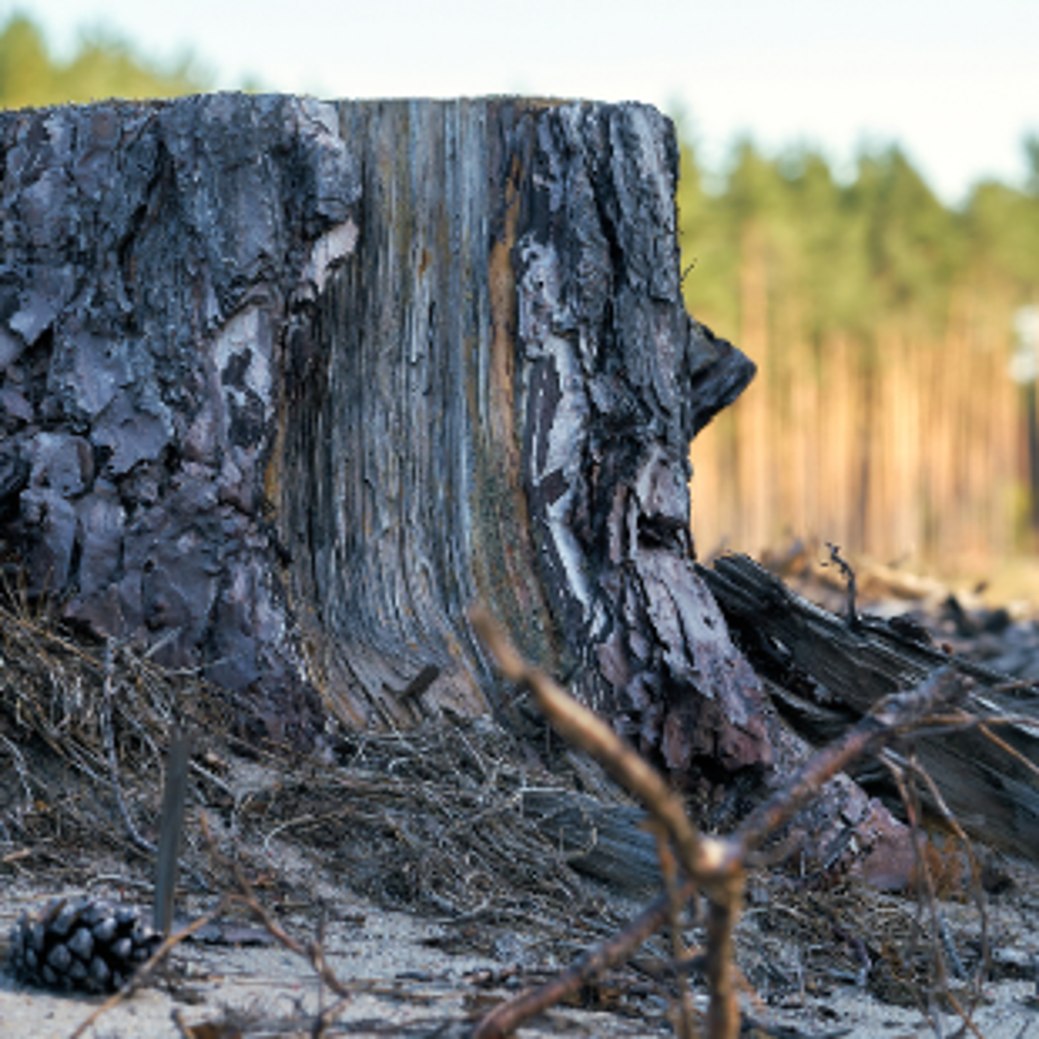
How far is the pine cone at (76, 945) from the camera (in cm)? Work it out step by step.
Edges: (11, 934), (155, 952)
Actual size ≈ 22.9 cm
Size in the image = sqrt((155 - 11)^2 + (952 - 934)^2) = 145 px
Focal length ≈ 1600 px
Distance from the camera = focal length * actual size / size in the image = 1600 * 22.9 / 145 = 252.7 cm
